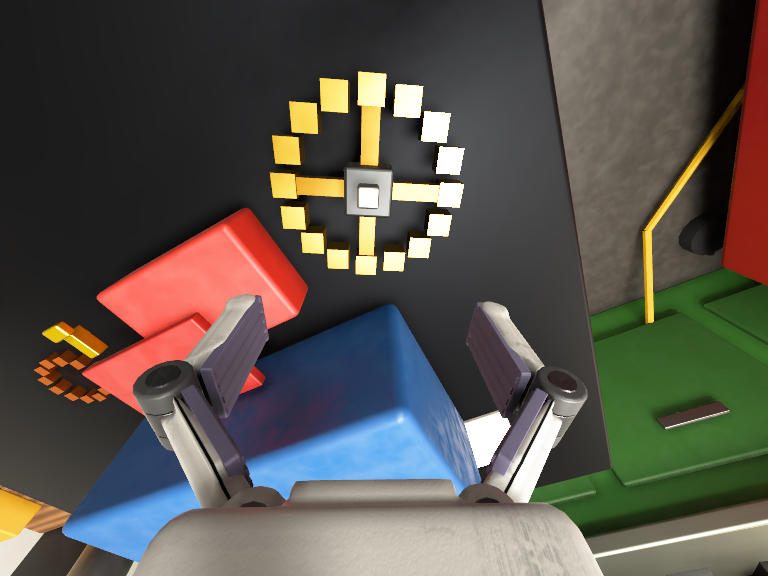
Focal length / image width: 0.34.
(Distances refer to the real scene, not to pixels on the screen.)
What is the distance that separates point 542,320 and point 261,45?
1.856 feet

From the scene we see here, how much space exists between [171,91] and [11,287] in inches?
16.68

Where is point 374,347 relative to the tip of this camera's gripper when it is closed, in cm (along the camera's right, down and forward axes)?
(-0.7, 6.8, 26.2)

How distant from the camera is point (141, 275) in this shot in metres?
0.35

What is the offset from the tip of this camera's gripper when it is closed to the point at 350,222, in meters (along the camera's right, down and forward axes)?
(-0.042, -0.109, 0.275)

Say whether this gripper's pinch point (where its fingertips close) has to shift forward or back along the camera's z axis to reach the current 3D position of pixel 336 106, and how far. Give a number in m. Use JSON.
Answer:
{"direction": "forward", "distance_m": 0.162}

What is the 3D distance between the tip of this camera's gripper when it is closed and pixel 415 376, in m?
0.28

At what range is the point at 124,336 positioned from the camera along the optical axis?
1.645ft

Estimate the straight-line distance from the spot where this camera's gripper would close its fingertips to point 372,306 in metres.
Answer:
0.35

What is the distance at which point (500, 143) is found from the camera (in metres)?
0.36

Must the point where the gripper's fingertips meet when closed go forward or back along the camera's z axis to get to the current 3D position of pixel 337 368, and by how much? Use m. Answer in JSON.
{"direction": "forward", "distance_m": 0.263}

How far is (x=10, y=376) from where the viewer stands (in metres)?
0.54

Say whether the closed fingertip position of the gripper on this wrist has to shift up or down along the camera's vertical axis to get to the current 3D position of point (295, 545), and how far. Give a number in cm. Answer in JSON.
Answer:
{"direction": "down", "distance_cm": 2.4}

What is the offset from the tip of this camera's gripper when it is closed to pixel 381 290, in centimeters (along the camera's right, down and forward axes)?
(0.2, -1.1, 33.5)

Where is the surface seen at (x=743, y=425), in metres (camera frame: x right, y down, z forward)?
(1.146, 0.438, 0.910)

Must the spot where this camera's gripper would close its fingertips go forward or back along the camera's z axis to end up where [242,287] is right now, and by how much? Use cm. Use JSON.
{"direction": "forward", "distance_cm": 23.2}

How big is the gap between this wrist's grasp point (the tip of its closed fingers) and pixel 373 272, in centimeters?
26.6

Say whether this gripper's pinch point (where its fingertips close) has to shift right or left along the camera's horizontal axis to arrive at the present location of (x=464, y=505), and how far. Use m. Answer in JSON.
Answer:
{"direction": "right", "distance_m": 0.021}

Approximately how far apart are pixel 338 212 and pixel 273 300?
5.91 inches

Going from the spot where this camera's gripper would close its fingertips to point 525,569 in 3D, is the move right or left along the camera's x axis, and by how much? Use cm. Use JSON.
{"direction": "right", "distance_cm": 2.7}
